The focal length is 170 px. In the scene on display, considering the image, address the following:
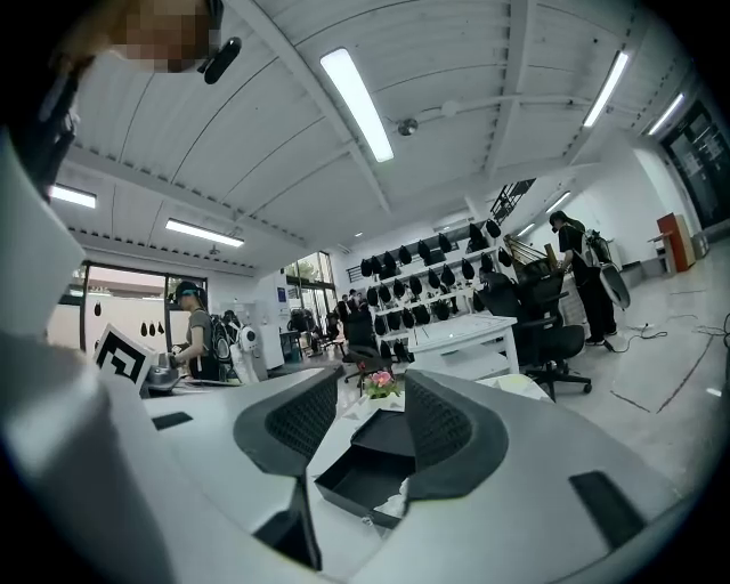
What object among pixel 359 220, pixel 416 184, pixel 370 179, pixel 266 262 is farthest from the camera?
pixel 266 262

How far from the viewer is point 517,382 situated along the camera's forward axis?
1.334 feet

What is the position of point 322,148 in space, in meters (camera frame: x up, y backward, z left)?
(1.578, -1.632, 0.504)

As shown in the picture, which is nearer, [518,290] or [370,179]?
[518,290]

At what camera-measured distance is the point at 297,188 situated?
217.1 centimetres

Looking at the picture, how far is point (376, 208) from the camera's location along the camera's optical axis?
311.3cm

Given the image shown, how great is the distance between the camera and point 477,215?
8.071 feet

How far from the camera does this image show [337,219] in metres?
3.22

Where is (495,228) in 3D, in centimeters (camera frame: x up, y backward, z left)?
(75.7, -186.2, -164.9)

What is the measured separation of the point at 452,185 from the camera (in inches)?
100.62

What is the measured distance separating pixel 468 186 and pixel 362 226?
2.06 m

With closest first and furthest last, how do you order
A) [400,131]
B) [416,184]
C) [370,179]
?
[400,131], [370,179], [416,184]

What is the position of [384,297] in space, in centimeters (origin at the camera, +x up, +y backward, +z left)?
(-12.6, -231.8, -24.6)

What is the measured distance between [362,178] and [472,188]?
186.2 cm

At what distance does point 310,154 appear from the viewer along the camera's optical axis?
1.67 metres

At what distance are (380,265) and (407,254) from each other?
0.41 m

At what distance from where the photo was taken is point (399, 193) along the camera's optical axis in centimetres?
276.6

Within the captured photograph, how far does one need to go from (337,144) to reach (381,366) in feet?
8.69

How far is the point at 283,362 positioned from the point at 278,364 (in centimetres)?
17.6

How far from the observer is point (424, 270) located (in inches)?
86.30

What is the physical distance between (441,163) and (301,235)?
2.92m

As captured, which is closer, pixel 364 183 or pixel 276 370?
pixel 364 183
